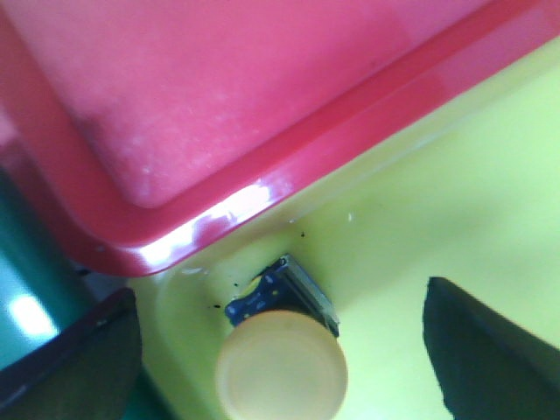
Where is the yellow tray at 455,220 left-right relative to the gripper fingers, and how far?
right by 0.076 m
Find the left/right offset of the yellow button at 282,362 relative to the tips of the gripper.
left by 0.001 m
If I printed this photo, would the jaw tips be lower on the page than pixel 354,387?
no
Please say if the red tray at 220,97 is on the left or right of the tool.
left
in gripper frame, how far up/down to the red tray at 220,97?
up by 0.048 m
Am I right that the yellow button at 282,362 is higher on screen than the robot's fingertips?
no
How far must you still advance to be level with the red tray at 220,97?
0.090 m
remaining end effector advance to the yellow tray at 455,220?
0.074 m
